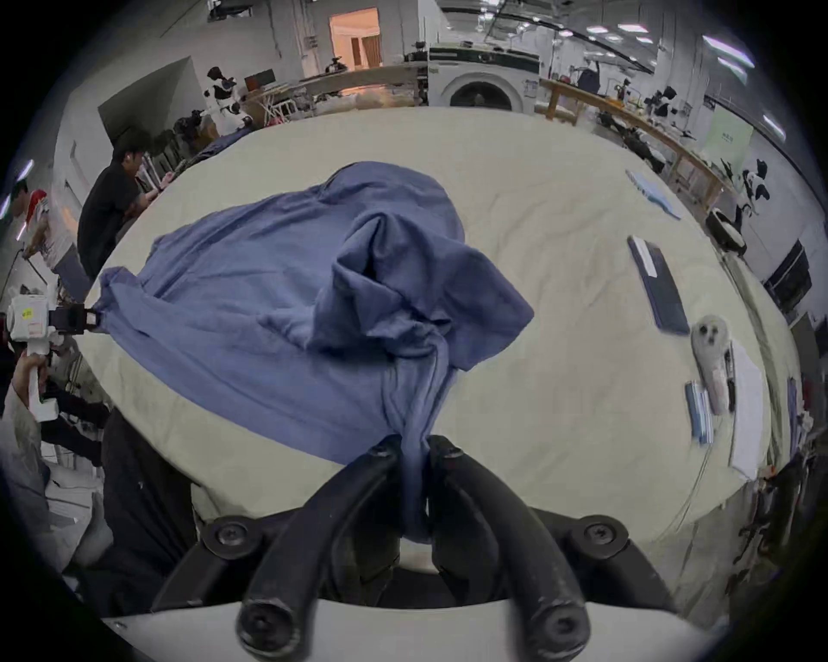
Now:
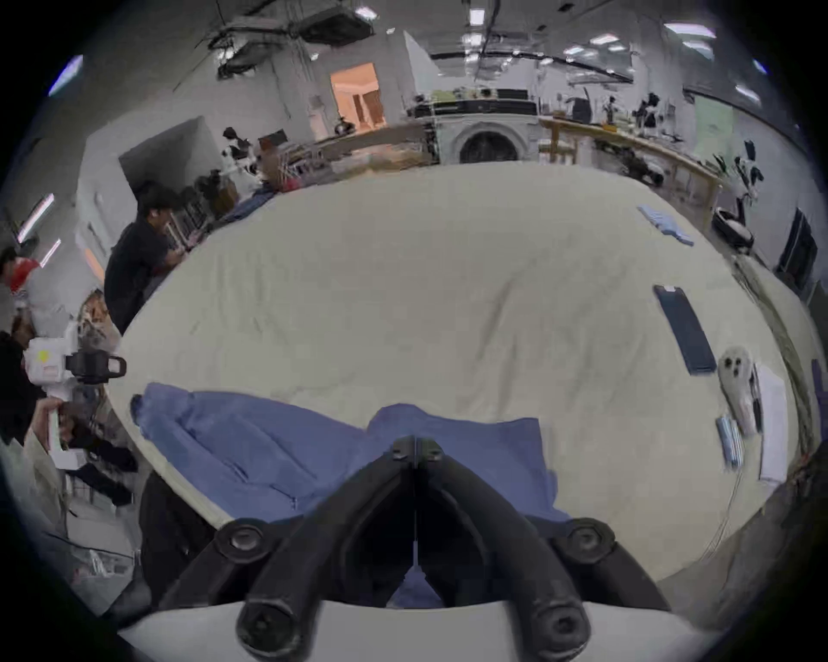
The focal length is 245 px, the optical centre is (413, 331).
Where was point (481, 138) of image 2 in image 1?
[476, 89]
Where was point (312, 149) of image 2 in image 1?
[298, 87]
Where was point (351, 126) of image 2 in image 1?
[344, 66]
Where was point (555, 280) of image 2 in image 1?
[516, 210]
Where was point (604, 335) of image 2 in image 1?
[562, 268]
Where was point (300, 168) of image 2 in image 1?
[285, 108]
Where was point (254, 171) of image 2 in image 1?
[236, 110]
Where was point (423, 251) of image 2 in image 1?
hidden
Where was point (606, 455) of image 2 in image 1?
[551, 392]
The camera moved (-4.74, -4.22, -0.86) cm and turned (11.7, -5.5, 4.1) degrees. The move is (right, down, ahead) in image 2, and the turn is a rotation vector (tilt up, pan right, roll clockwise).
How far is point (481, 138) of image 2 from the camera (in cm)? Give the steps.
Same point in image 1: (476, 89)
Lens distortion: too large to triangulate
Depth: about 108.1 cm
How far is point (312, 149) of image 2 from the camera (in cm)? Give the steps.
Same point in image 1: (298, 87)
Lens distortion: too large to triangulate
Depth: about 125.4 cm
